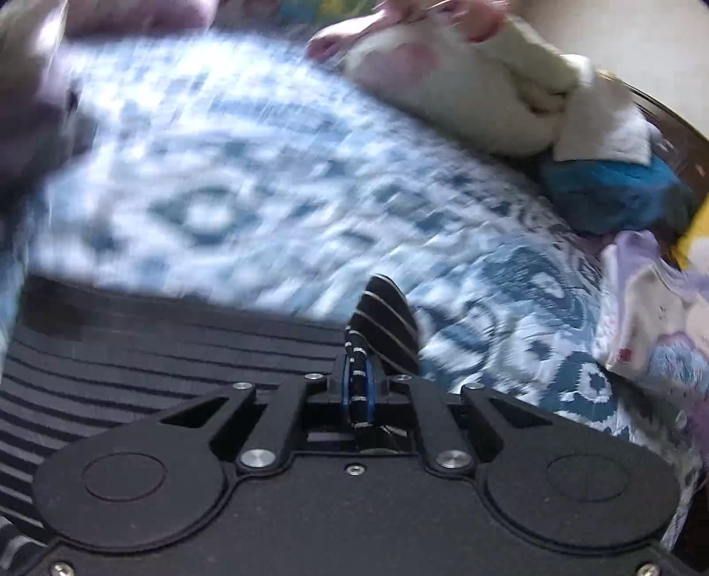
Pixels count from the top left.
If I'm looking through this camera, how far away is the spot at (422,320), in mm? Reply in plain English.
Measured from the camera, the spot at (422,320) is 242 mm away.
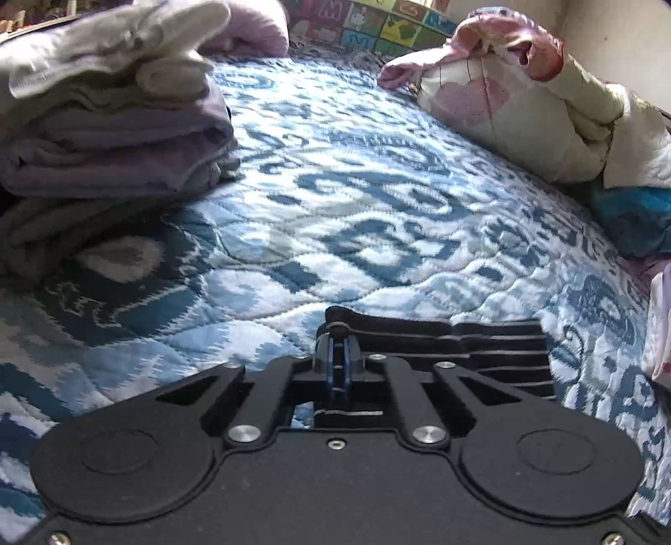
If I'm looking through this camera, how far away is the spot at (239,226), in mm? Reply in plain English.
Measured from the camera, the spot at (239,226) is 232 mm away.
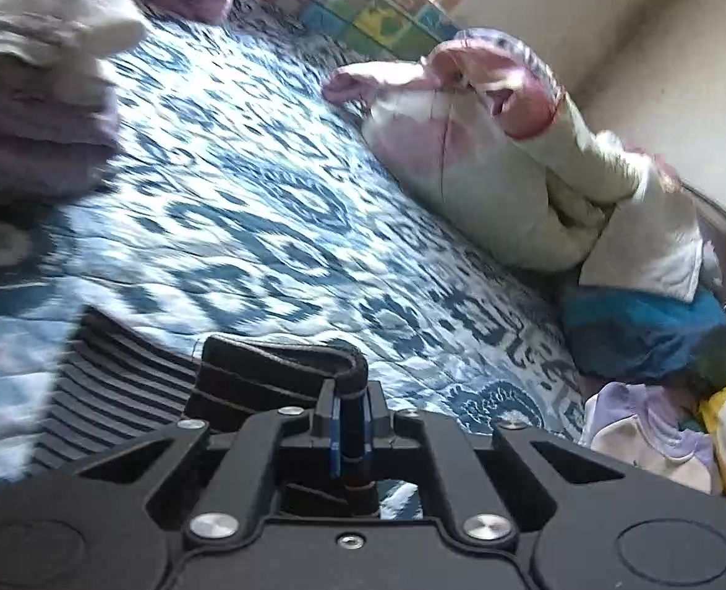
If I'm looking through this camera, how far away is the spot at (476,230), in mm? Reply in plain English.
Measured from the camera, the spot at (476,230) is 947 mm away.
